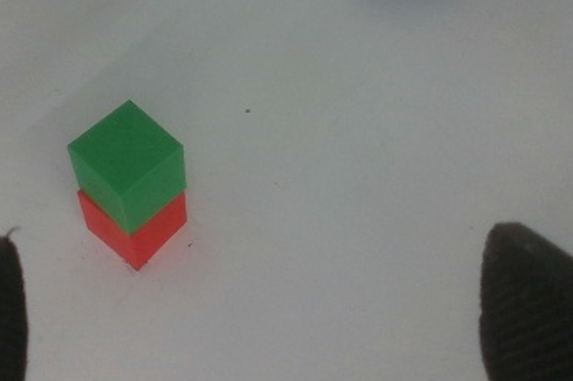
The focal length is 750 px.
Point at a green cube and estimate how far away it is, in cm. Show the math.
Pixel: (125, 153)
Edges: (95, 126), (166, 205)
Size in the image = √((166 − 95)² + (205 − 126)²) = 106 px
Actual size ≈ 6.9 cm
Depth = focal length × actual size / size in the image = 750 × 6.9 / 106 = 48.8 cm
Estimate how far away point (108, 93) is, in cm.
60.1
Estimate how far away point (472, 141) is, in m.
0.56
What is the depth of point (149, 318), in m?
0.49
